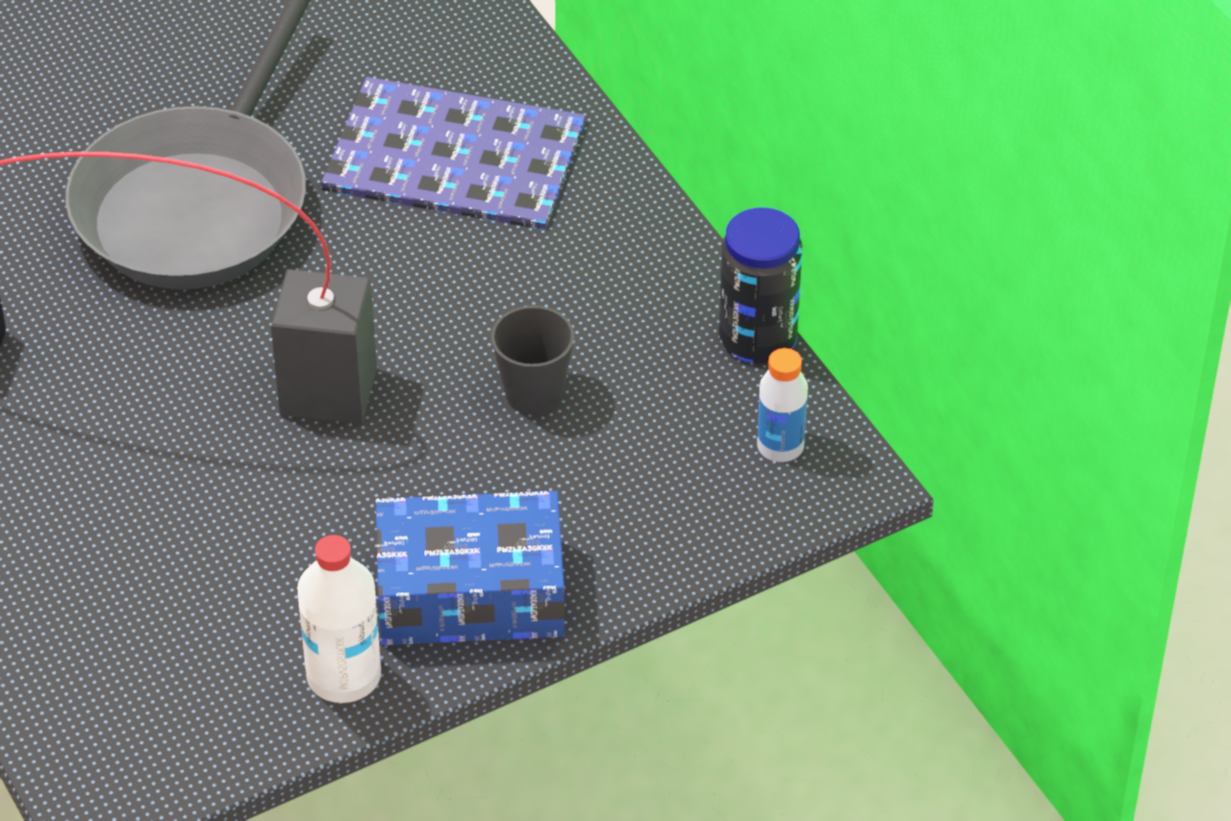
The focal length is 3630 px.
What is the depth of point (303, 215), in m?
3.295
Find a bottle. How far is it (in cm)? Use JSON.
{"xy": [339, 624], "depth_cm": 317.9}
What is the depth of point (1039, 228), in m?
3.689
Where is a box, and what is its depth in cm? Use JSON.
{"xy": [469, 568], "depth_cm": 327.4}
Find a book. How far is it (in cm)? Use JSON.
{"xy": [454, 153], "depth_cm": 371.6}
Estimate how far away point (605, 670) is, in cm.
433.5
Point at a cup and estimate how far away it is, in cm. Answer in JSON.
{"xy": [533, 357], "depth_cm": 351.3}
